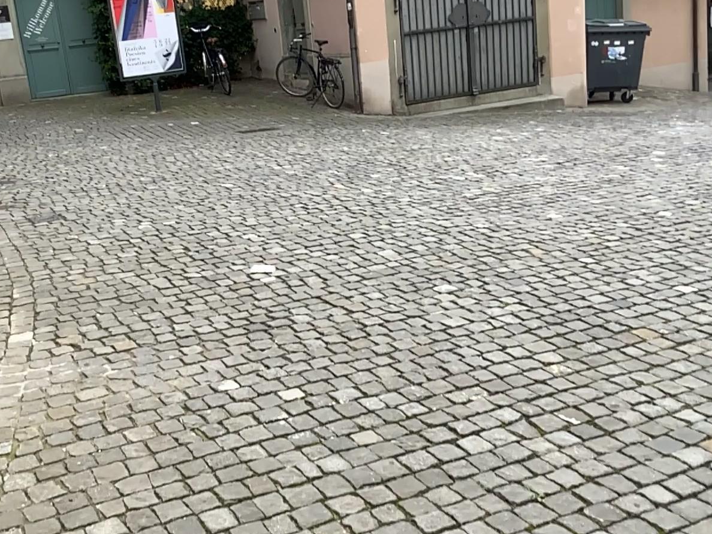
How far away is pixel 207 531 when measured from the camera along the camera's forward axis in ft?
8.87

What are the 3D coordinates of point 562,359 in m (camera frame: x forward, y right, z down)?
(3.86, 0.81, 0.37)

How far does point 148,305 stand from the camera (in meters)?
4.64

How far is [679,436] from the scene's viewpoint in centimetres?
322

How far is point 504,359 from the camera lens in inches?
152

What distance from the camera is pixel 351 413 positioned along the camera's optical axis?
11.2 feet

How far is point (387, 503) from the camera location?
283 centimetres

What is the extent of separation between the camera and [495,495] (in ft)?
9.44

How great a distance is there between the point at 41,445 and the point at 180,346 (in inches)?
38.7

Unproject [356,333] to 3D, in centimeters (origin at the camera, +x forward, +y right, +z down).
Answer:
(421, 0, 29)

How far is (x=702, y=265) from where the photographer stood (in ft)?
16.6

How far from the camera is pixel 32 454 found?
10.4ft

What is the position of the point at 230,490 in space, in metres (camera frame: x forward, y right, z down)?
(2.92, -0.38, 0.68)
